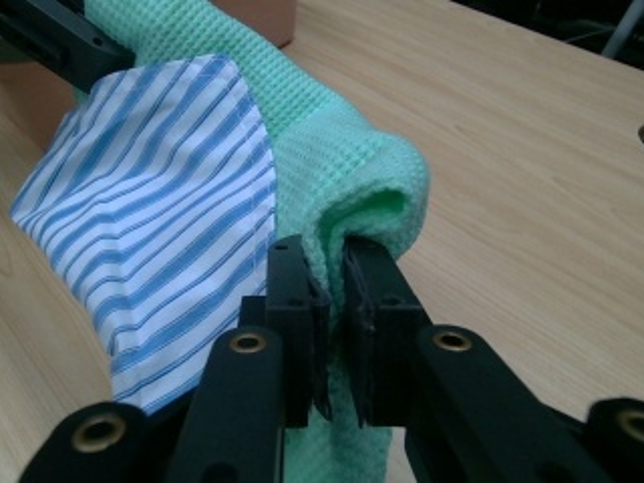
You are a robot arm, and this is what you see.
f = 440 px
Report the depth value at the spot at (624, 45). Measure in centimetres.
141.1 cm
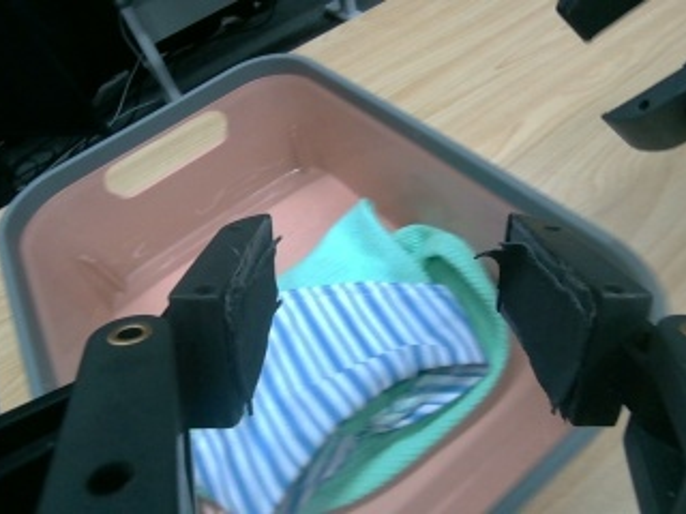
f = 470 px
Report the depth value at the spot at (494, 234). Measure in centimetres.
20.9 cm
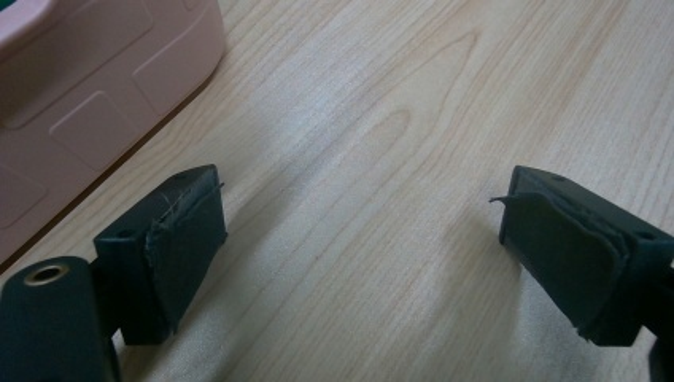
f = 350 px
Report the depth value at the spot at (617, 24). Measure in centimetres.
13.9 cm
